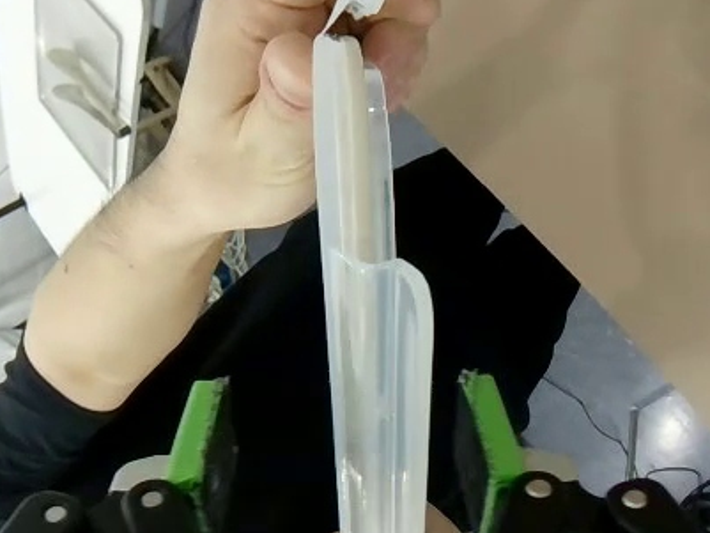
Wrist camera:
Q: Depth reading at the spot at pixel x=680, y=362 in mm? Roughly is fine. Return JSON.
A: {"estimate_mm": 521}
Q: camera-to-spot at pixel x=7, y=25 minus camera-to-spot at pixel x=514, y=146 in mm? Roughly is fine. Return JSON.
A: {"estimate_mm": 580}
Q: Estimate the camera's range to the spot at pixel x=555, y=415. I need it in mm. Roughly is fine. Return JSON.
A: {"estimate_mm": 1991}
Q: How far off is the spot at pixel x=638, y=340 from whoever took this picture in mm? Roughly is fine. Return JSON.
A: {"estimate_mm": 543}
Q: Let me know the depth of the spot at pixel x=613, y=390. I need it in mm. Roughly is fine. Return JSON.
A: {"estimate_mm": 1763}
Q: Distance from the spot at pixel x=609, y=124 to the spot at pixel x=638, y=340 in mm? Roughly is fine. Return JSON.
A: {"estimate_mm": 204}
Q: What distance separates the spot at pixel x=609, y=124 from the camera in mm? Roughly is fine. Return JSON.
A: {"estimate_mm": 458}
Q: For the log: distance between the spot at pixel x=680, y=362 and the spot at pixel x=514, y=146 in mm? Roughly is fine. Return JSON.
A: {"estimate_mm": 244}
